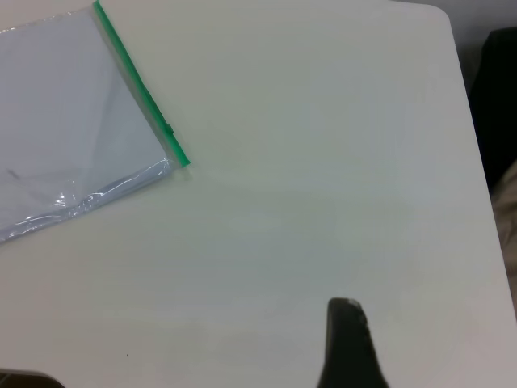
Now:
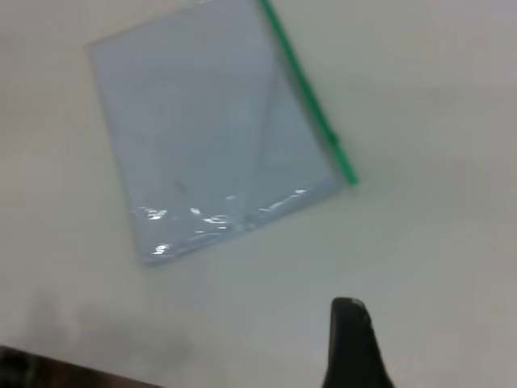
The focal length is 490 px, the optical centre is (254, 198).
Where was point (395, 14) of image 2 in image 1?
[216, 40]
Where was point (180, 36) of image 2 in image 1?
[17, 46]
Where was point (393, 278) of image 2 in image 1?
[221, 241]
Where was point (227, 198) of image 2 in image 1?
[64, 183]
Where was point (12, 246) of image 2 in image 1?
out of view
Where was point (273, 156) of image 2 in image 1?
[110, 147]
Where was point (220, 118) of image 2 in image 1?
[57, 115]
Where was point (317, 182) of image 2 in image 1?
[152, 167]
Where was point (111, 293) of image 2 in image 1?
out of view
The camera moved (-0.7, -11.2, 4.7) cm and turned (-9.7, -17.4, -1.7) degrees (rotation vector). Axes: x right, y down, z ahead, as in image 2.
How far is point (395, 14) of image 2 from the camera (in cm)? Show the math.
Match in image 1: (216, 40)
Lens distortion: small
Without the rotation = (216, 40) rotated by (9.7, 17.4, 1.7) degrees = (377, -63)
Parallax in y = -63 − 14 = -77 px
Pixels from centre = -63 − 198 = -261 px
Depth = (focal length × move down − pixels from centre × move ahead) ÷ parallax = (490 × (-11.2) − (-261) × 4.7) ÷ (-77) = (-5488 − (-1226.7)) ÷ (-77) = -4261.3 ÷ (-77) = 55.3 cm
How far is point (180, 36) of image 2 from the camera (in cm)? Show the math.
Match in image 1: (17, 46)
Lens distortion: small
Without the rotation = (17, 46) rotated by (9.7, 17.4, 1.7) degrees = (178, -37)
Parallax in y = -37 − 36 = -73 px
Pixels from centre = -37 − 198 = -235 px
Depth = (focal length × move down − pixels from centre × move ahead) ÷ parallax = (490 × (-11.2) − (-235) × 4.7) ÷ (-73) = (-5488 − (-1104.5)) ÷ (-73) = -4383.5 ÷ (-73) = 60.0 cm
